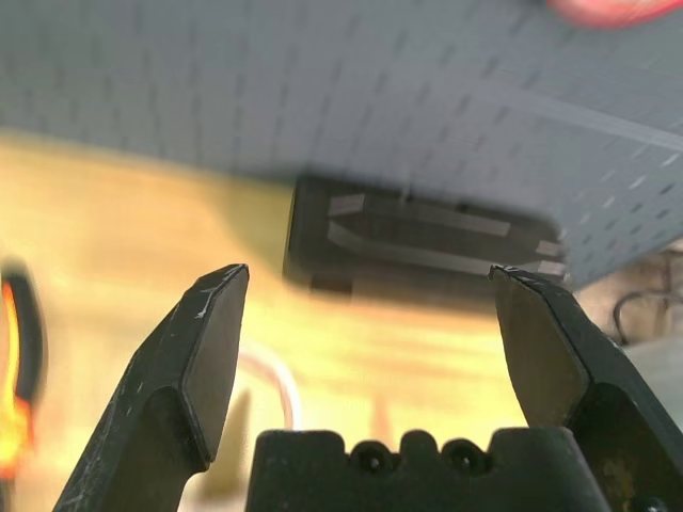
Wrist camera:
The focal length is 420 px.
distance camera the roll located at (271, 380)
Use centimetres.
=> about 25.0 centimetres
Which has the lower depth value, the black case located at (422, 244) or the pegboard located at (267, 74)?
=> the pegboard
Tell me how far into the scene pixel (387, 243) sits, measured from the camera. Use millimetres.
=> about 277 millimetres
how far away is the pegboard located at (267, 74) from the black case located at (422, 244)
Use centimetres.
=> about 14.2 centimetres
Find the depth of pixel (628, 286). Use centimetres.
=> about 104.7 centimetres
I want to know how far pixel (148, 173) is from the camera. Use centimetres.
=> about 29.0 centimetres
